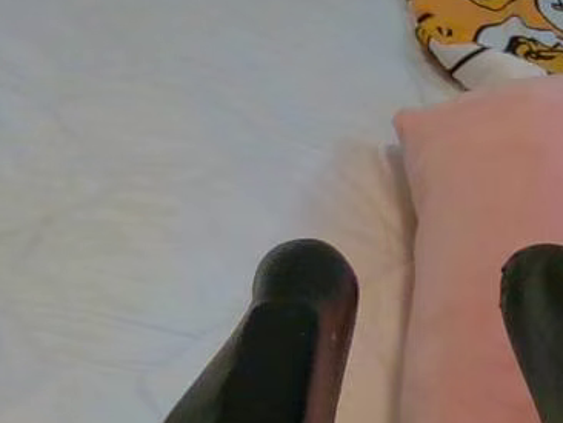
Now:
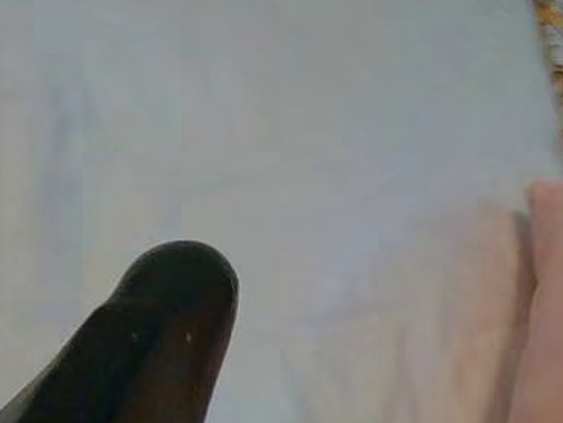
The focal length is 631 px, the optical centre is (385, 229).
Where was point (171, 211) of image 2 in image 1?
out of view
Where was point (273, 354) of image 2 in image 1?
[133, 417]
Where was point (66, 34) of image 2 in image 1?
out of view
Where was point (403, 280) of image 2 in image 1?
hidden
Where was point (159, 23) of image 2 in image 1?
out of view
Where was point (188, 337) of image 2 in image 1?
on the gripper
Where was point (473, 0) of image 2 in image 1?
out of view
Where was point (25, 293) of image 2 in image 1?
out of view
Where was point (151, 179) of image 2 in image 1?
out of view
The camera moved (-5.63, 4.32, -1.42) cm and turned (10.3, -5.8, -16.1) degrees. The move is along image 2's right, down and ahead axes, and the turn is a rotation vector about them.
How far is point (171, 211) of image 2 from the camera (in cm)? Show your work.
Match in image 1: out of view, so can't triangulate
Depth by eye ≈ 30.8 cm
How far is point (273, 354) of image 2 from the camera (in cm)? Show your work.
Match in image 1: (133, 417)
Lens distortion: small
Without the rotation = (133, 417) rotated by (-10.3, 5.8, 16.1) degrees = (132, 464)
Disparity in x = 132 − 273 = -141 px
Pixels from centre = 132 − 385 = -253 px
Depth = (focal length × move right − pixels from centre × move ahead) ÷ disparity = (631 × (-5.63) − (-253) × (-1.42)) ÷ (-141) = (-3552.53 − 359.26) ÷ (-141) = -3911.79 ÷ (-141) = 27.7 cm
